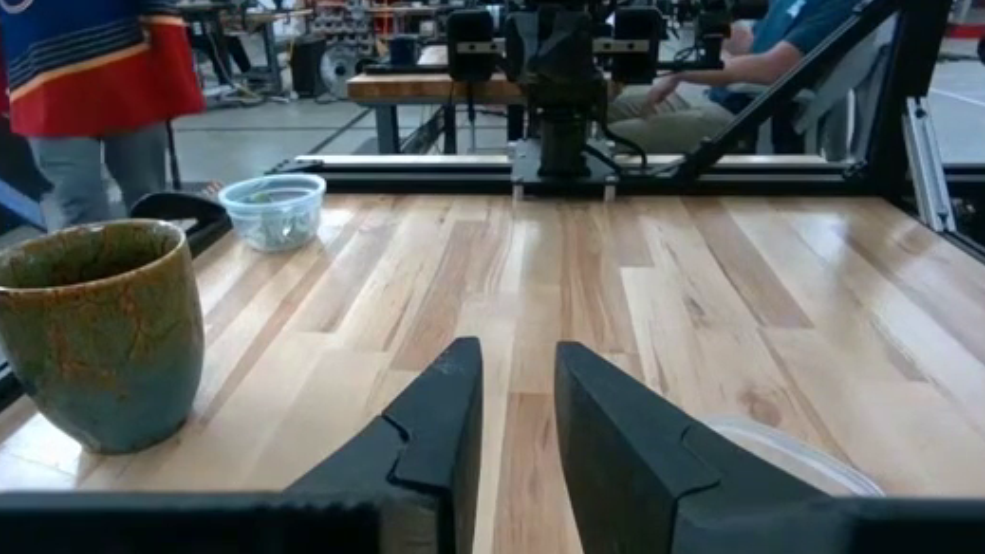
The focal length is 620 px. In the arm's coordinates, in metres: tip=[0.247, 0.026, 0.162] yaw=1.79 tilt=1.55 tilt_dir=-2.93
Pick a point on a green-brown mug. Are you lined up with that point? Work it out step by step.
Green-brown mug: at (95, 329)
Spot straight below the gripper: below the picture
Offset right in the picture ≈ -0.196 m
Offset up in the picture ≈ 0.170 m
Picture right, in the arm's axes = (cos(yaw), sin(yaw)) = (cos(1.79), sin(1.79)) = (-0.217, 0.976)
Picture up, in the arm's axes = (-sin(yaw), cos(yaw)) = (-0.976, -0.217)
Move = offset right · picture right + offset up · picture up = -0.196 · (-0.217, 0.976) + 0.170 · (-0.976, -0.217) = (-0.123, -0.228) m
New position = tip + move = (0.247, 0.026) + (-0.123, -0.228) = (0.124, -0.202) m
Distance to move = √((-0.123)² + (-0.228)²) = 0.259 m
Lined up (within 0.02 m)? 0.259 ≥ 0.02, so no
